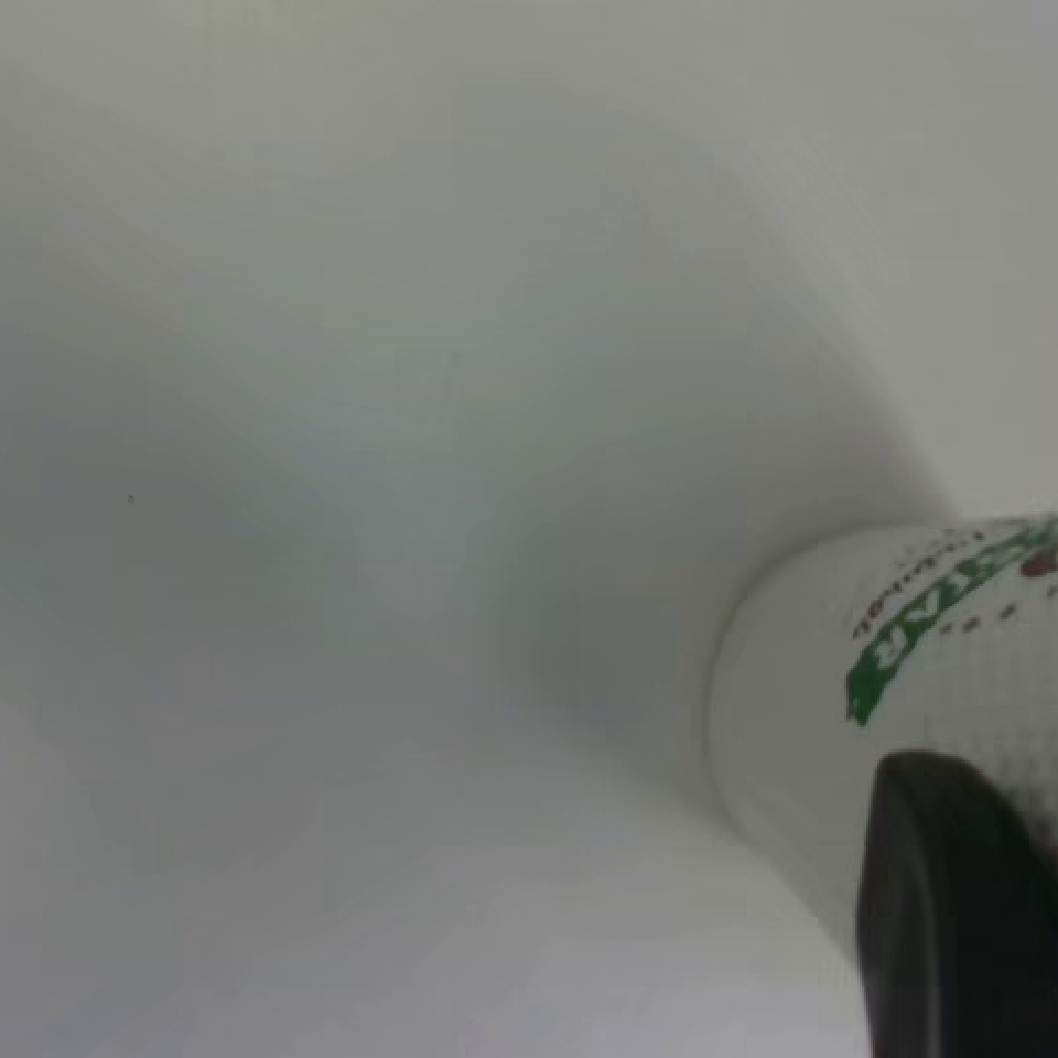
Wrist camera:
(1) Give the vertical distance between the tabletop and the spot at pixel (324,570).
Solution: Approx. 0.000 meters.
